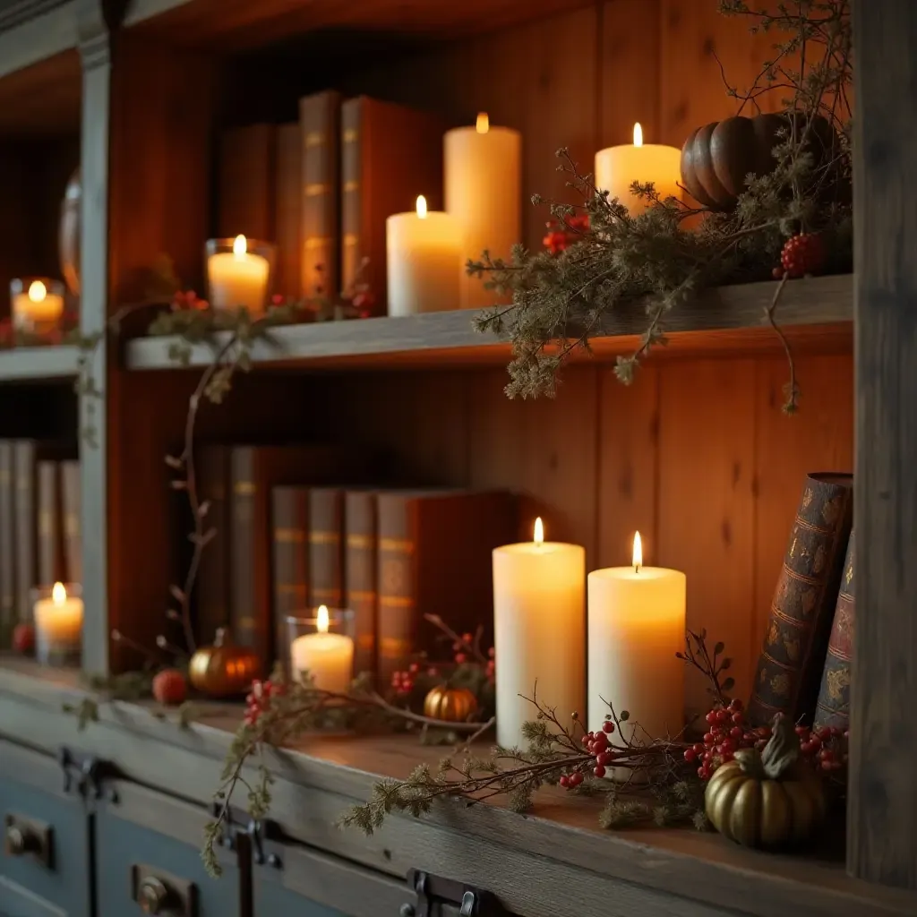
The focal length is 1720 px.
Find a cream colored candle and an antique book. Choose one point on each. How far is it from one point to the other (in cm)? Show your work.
Cream colored candle: pixel (537, 631), depth ≈ 151.1 cm
Antique book: pixel (803, 603), depth ≈ 142.4 cm
Offset across the image ≈ 21.9 cm
Depth offset = 151.1 - 142.4 = 8.7 cm
Straight-line distance = sqrt(offset across the image^2 + depth offset^2) = sqrt(21.9^2 + 8.7^2) = 23.6 cm
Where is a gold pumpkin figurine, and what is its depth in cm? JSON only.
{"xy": [767, 793], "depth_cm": 128.3}
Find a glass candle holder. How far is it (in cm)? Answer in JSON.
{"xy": [321, 648], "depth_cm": 170.4}
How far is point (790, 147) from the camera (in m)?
1.307
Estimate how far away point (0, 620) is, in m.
2.146
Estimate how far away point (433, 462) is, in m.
1.930
